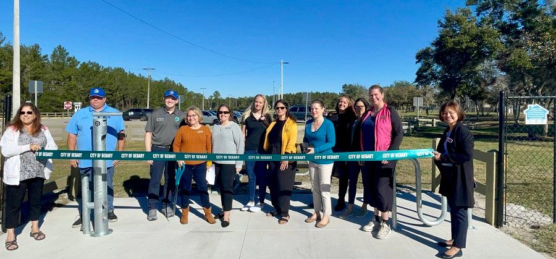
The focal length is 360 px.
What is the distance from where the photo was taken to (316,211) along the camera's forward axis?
15.9 ft

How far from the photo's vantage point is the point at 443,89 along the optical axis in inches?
1116

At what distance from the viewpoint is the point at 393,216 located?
14.7 ft

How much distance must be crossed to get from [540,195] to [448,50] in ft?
60.2

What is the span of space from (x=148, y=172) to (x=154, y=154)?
177 inches

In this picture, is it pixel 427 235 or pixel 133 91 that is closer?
pixel 427 235

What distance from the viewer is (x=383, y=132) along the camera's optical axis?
4.14m

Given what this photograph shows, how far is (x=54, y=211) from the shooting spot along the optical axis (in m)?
5.34

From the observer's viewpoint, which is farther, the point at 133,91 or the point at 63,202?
the point at 133,91

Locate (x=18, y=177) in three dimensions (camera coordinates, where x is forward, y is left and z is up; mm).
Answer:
(3842, 2766, -506)

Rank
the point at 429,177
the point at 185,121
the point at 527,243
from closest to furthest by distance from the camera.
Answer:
the point at 527,243, the point at 185,121, the point at 429,177

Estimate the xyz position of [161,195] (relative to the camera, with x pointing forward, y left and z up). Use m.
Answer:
(6.22, 2.01, -1.14)

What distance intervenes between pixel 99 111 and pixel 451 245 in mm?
4406

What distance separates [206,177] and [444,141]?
2902 millimetres

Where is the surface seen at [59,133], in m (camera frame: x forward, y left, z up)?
(19.28, 11.67, -0.20)

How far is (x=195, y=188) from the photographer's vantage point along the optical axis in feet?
22.2

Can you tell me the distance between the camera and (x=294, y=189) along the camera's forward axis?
22.4 feet

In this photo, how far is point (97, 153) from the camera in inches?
162

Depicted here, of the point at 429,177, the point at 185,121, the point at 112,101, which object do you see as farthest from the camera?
the point at 112,101

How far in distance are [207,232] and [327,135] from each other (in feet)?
6.25

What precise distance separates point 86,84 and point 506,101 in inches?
2500

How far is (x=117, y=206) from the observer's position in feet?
18.3

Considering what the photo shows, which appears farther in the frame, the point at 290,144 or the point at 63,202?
the point at 63,202
